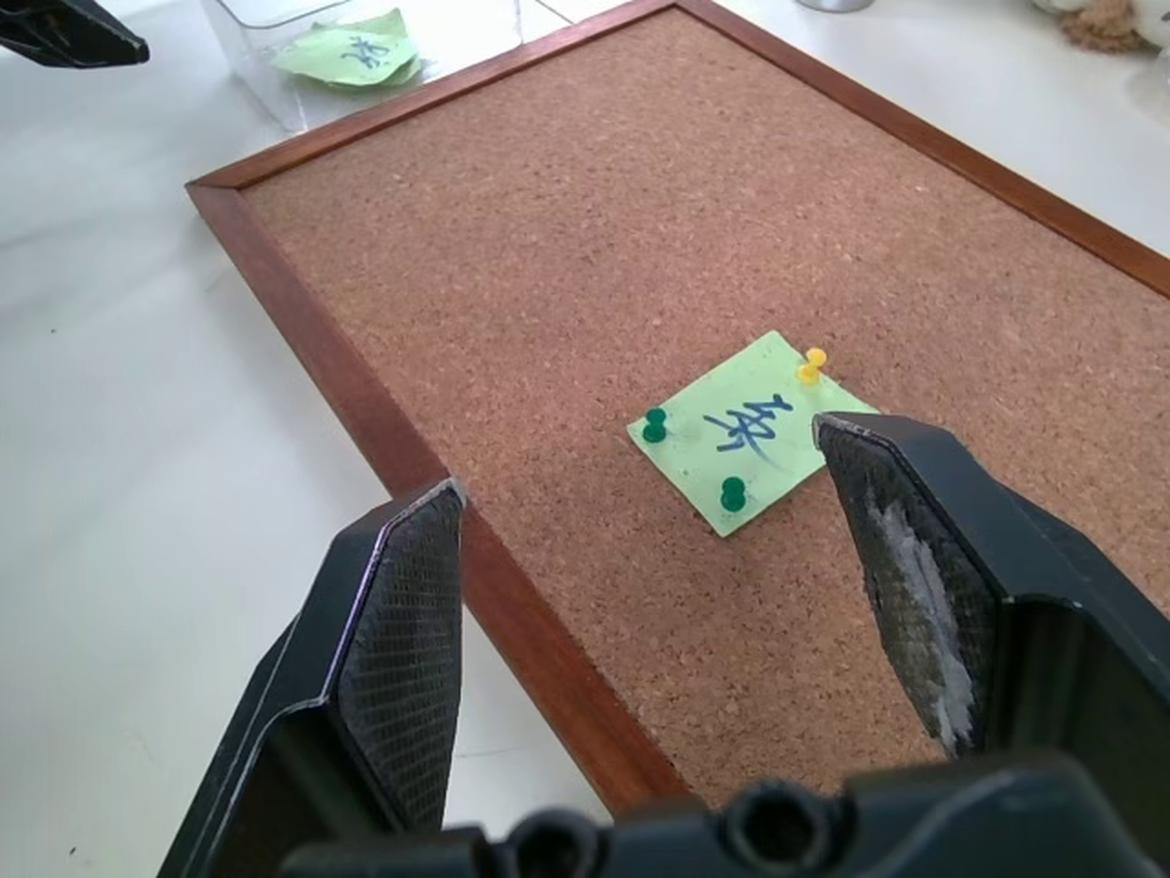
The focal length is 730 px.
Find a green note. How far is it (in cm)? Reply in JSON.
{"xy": [741, 421], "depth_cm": 24.9}
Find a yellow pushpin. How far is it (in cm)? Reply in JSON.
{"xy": [810, 374], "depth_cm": 25.9}
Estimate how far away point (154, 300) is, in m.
0.286
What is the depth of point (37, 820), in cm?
18.6
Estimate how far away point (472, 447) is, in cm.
24.1
